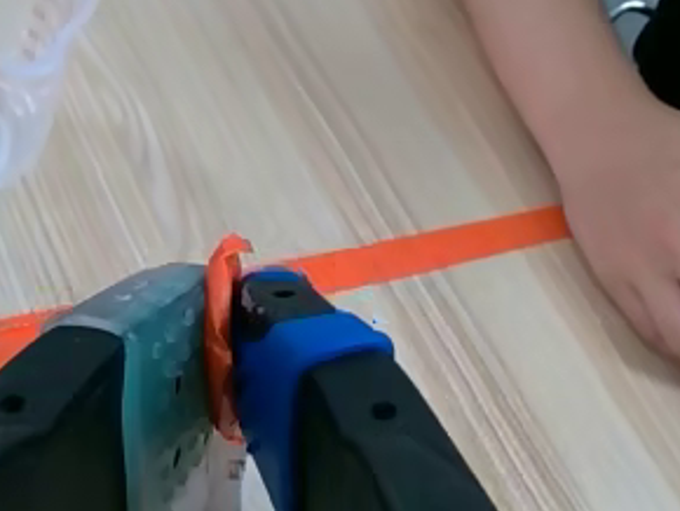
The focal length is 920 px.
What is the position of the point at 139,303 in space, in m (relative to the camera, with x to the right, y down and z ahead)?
(-0.025, 0.006, 0.112)

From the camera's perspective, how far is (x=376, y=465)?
81 millimetres

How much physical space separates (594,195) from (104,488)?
395 millimetres

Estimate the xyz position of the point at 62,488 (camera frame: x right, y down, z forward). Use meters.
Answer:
(-0.027, 0.023, 0.088)

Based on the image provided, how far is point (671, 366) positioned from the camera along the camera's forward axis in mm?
447

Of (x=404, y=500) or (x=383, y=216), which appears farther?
(x=383, y=216)

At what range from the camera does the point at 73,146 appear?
0.384 meters

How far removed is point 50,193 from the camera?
0.365 m

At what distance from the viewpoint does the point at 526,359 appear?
0.413 m

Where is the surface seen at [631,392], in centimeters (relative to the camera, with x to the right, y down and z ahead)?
(13.5, 6.4, 42.6)

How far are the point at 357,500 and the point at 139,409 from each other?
0.034 m

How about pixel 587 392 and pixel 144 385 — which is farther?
pixel 587 392

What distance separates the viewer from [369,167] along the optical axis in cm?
44.5

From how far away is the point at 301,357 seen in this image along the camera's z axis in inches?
3.99

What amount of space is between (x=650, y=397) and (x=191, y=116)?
0.249 metres

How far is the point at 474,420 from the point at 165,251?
0.145 m

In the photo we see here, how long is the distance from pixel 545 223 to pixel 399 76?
0.110 m

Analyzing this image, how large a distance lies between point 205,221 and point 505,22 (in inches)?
8.96

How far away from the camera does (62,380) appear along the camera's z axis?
0.092 m

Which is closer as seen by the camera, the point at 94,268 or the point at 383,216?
the point at 94,268

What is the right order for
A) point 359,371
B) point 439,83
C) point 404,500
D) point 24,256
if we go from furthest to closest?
point 439,83 → point 24,256 → point 359,371 → point 404,500

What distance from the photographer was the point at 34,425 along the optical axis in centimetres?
8.4

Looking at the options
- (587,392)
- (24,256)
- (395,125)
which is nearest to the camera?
(24,256)
